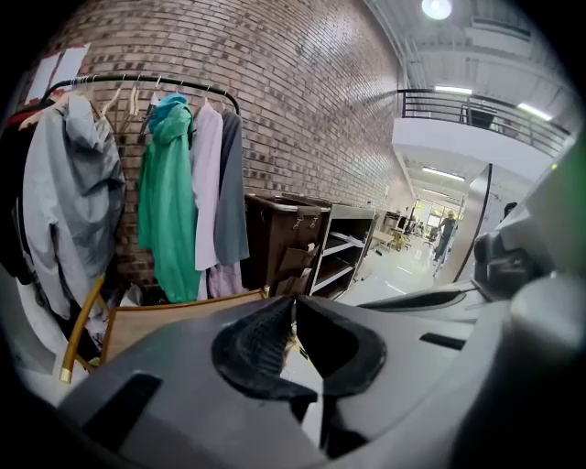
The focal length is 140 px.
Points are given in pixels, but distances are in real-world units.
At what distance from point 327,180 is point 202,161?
4.159 feet

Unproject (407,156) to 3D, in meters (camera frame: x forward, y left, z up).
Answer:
(3.067, -3.345, 2.252)

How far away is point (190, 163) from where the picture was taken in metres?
0.36

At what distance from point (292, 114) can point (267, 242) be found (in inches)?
39.27

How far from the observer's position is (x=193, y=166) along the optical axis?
0.36 metres

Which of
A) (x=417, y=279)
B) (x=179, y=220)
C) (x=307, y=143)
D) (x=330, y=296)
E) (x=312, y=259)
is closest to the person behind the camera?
(x=179, y=220)

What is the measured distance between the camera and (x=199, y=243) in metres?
0.40

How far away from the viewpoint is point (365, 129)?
1548 mm

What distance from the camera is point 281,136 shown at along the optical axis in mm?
898

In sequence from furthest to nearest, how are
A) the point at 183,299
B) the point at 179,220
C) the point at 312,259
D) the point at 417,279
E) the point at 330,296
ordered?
1. the point at 417,279
2. the point at 330,296
3. the point at 312,259
4. the point at 183,299
5. the point at 179,220

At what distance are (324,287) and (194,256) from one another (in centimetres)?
131.7

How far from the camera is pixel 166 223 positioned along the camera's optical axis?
0.34 m

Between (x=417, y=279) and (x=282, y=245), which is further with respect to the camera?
(x=417, y=279)

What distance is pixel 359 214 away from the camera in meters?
0.97

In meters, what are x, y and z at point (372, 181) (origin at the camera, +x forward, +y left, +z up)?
(2.158, -1.371, 0.893)

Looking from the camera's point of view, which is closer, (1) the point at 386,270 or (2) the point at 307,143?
(2) the point at 307,143

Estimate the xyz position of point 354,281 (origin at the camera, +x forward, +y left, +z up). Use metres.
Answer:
(1.671, -0.797, -0.645)

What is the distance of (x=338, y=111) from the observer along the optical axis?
1.13 m

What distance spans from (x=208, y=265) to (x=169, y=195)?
0.26 metres

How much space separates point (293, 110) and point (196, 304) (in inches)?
53.33

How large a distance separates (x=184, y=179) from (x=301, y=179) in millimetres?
977

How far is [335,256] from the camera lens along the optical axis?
1523mm

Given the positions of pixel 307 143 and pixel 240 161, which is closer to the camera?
pixel 240 161
